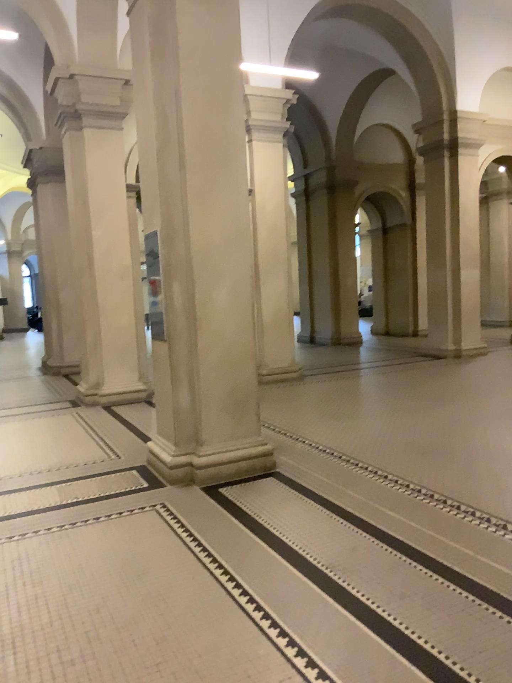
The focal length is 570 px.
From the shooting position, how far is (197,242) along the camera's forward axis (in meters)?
4.57

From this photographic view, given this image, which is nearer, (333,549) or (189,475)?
(333,549)

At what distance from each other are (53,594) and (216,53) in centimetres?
397

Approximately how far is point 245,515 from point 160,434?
1354 mm

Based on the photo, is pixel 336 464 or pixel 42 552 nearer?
pixel 42 552

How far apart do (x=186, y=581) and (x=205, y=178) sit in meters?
2.98

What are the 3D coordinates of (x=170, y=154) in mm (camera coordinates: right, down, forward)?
(-664, -1413, 4469)

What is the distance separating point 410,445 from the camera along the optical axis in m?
4.95

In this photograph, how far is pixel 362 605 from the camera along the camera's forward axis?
2.67 metres

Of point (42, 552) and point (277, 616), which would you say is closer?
point (277, 616)

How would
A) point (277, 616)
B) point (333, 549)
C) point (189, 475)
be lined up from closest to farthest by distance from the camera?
point (277, 616) → point (333, 549) → point (189, 475)

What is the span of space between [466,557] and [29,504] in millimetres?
3003

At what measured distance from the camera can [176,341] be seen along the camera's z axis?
4746 mm

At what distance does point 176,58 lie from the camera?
14.4 feet

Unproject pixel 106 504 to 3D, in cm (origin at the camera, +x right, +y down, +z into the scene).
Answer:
(-107, 123, 411)

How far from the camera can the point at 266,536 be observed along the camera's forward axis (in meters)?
3.48

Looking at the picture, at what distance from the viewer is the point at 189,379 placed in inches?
186

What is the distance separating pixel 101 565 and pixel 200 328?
2.03 m

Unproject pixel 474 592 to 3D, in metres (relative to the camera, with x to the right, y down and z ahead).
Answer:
(1.06, 1.25, 2.74)

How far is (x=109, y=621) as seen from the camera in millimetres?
2641

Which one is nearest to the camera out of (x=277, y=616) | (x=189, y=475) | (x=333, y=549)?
(x=277, y=616)

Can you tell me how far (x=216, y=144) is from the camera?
454cm

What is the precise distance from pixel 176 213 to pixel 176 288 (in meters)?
0.60
